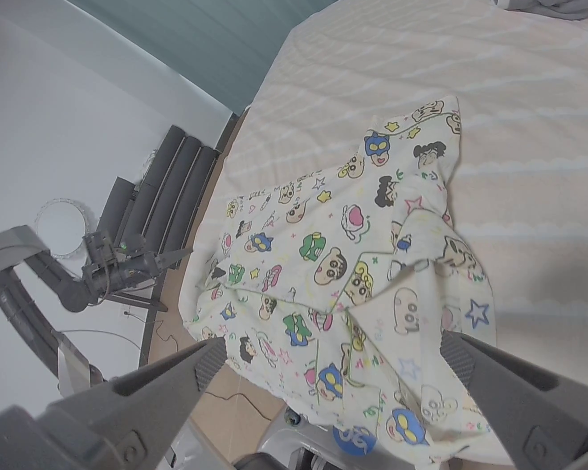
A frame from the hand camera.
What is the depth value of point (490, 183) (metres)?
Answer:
Approx. 0.196m
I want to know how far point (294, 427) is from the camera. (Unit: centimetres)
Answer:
Approx. 43.9cm
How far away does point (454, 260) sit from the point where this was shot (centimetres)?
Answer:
Approx. 17.2cm
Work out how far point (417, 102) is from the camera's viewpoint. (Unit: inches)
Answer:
Approx. 11.7in
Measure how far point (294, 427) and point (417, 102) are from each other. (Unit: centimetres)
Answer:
Approx. 69.8cm
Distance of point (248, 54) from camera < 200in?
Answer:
Yes
